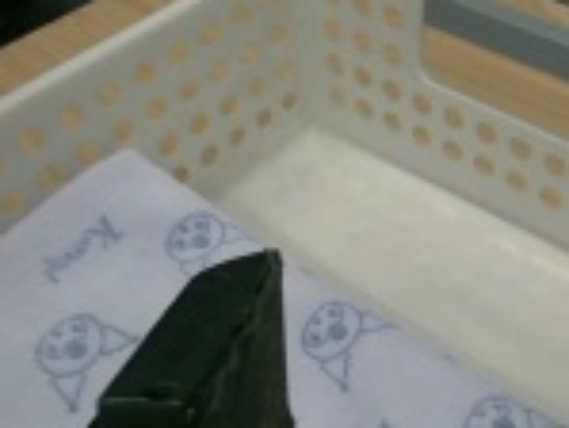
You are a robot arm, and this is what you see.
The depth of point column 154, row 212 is 28.5 cm.
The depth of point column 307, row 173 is 34.9 cm.
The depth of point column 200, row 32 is 30.7 cm.
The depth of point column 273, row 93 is 34.4 cm.
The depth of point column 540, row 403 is 25.3 cm.
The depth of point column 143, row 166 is 29.5 cm.
